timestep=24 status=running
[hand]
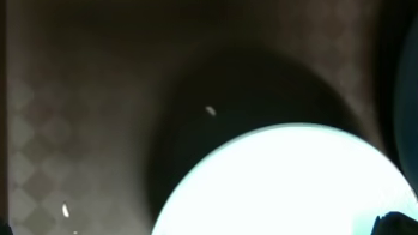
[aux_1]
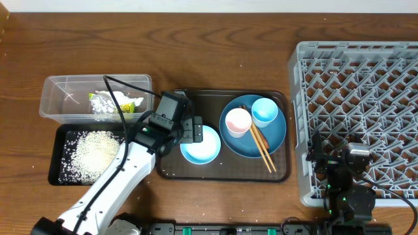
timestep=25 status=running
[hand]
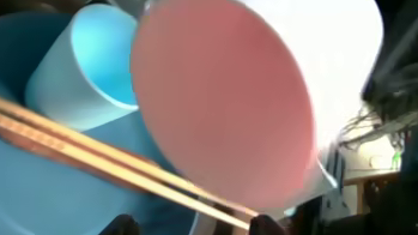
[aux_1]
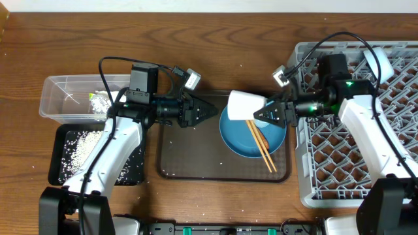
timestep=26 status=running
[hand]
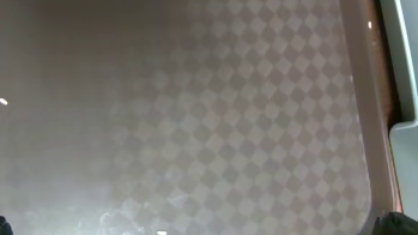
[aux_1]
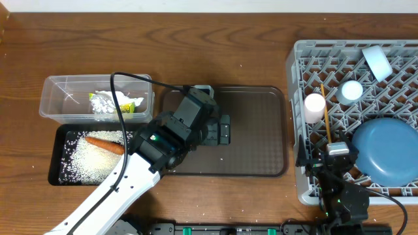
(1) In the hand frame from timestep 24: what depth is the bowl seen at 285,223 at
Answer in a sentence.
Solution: The picture puts the bowl seen at 285,223 at a depth of 8.1in.
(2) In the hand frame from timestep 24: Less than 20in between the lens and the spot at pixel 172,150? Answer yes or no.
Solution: Yes
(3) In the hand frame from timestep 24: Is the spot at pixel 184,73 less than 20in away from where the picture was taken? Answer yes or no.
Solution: Yes
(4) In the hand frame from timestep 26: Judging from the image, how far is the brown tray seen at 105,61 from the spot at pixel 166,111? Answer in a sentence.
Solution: The actual distance between the brown tray seen at 105,61 and the spot at pixel 166,111 is close to 2.2in.
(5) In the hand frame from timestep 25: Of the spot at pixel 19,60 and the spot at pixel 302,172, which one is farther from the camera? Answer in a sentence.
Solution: Between the spot at pixel 302,172 and the spot at pixel 19,60, the more distant from the lens is the spot at pixel 19,60.
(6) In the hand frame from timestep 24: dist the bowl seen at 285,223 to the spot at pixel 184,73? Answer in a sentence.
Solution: The bowl seen at 285,223 and the spot at pixel 184,73 sit about 3.6in from each other.
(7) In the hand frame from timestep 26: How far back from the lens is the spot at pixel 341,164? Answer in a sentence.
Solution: The spot at pixel 341,164 has a depth from the camera of 13.4in.
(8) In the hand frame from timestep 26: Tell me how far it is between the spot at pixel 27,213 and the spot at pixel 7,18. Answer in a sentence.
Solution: The spot at pixel 7,18 lies at a distance from the spot at pixel 27,213 of about 5.2in.
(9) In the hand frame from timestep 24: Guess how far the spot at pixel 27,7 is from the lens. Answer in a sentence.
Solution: From the lens, the spot at pixel 27,7 is about 7.0in away.
